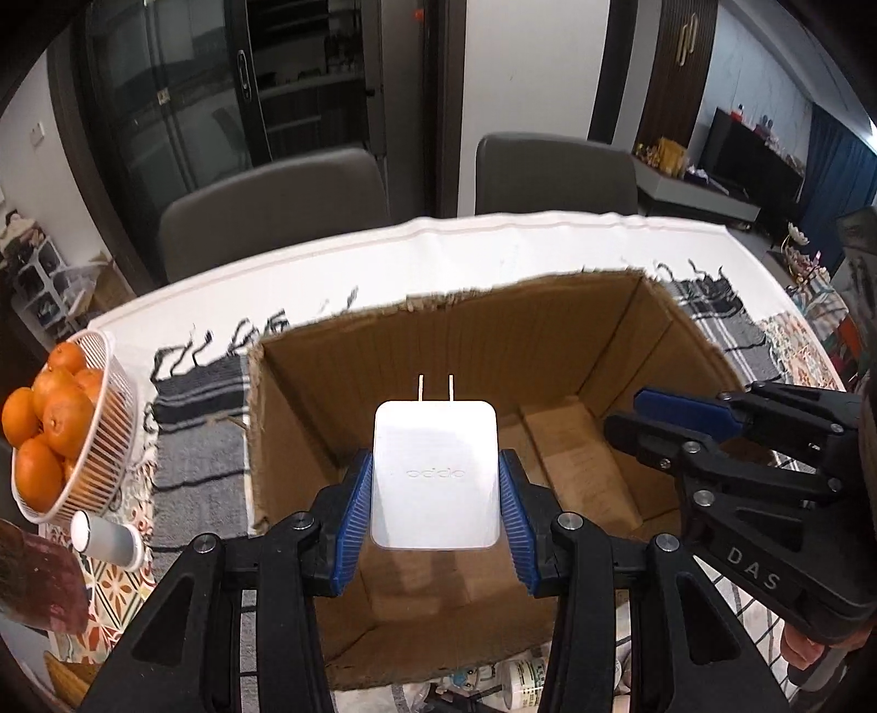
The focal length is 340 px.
Which is true of the white plug charger compared with the cardboard box @ (x=558, y=352): it is farther from the camera, or it is closer to the camera? Answer in JSON. -> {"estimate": "closer"}
Does the width of the white plug charger exceed 8 cm? Answer in JSON. -> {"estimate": false}
